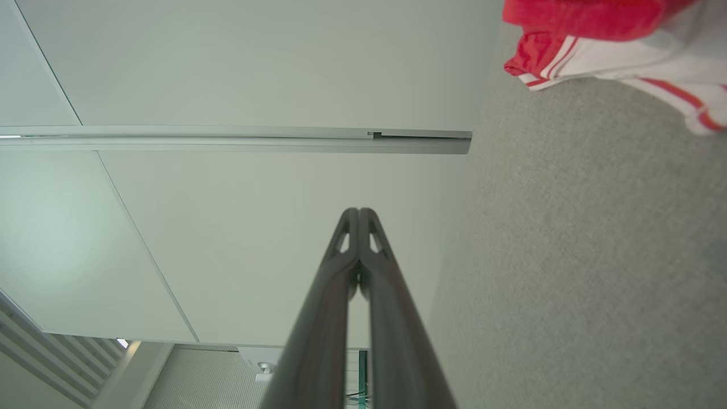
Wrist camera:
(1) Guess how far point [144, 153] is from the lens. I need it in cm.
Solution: 74 cm
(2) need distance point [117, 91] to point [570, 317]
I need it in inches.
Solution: 37 in
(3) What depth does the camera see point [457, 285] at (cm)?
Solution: 41 cm
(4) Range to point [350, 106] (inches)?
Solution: 27 in
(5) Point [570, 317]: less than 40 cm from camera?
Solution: yes
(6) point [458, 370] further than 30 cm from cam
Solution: yes
